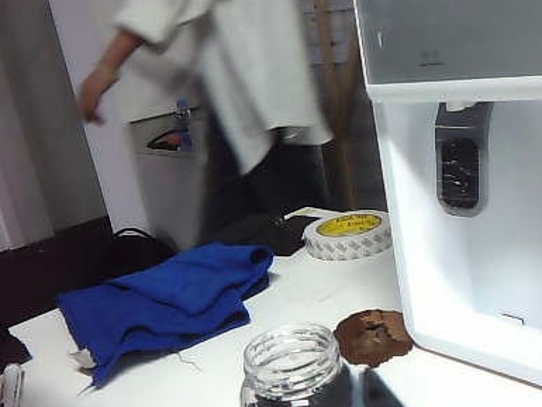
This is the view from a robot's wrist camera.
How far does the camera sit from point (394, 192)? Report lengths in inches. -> 18.9 inches.
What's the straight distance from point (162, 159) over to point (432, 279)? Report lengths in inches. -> 66.9 inches.
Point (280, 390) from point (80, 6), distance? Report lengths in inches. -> 80.7 inches.
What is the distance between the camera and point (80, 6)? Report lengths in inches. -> 83.3 inches.
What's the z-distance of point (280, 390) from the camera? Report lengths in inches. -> 11.2 inches.
